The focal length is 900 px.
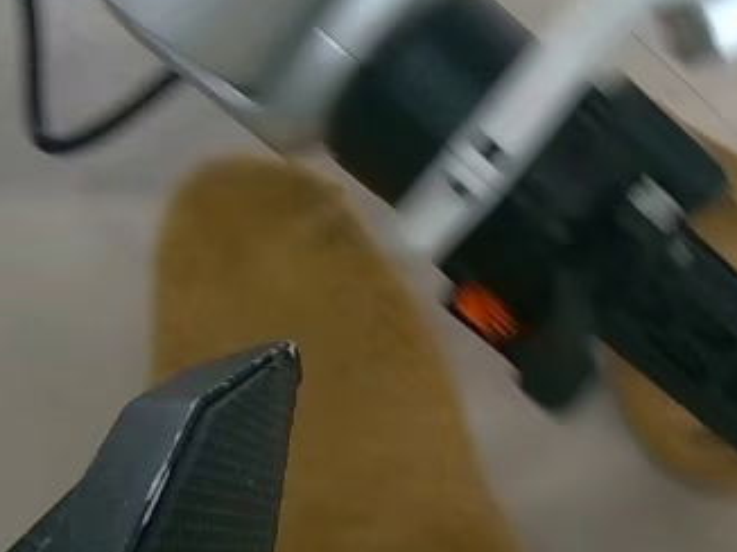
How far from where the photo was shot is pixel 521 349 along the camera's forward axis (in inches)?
7.08

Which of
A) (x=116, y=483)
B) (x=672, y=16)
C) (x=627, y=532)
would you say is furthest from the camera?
(x=627, y=532)

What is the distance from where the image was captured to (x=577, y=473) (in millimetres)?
216

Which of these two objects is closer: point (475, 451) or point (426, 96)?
point (426, 96)

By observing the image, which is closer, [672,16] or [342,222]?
[672,16]

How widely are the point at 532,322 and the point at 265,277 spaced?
85mm

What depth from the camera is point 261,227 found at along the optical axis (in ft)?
0.805

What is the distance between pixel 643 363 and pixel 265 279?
0.101 meters

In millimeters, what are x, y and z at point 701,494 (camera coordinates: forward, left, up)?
(215, -84, -55)

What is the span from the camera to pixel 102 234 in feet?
0.823

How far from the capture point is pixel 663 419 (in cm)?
22.9

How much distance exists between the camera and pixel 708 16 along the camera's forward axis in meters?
0.152

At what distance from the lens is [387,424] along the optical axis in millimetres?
211

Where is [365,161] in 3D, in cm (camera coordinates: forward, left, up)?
(18.4, 0.0, 2.3)

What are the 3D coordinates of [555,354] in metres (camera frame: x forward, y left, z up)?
(0.172, -0.037, -0.015)

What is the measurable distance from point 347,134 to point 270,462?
0.323 feet

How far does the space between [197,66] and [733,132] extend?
23.4 centimetres

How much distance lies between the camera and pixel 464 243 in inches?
6.85

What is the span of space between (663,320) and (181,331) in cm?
11.5

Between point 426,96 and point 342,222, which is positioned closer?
point 426,96

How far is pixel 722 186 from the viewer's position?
176 mm

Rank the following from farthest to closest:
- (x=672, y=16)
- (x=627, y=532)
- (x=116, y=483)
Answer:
(x=627, y=532), (x=672, y=16), (x=116, y=483)
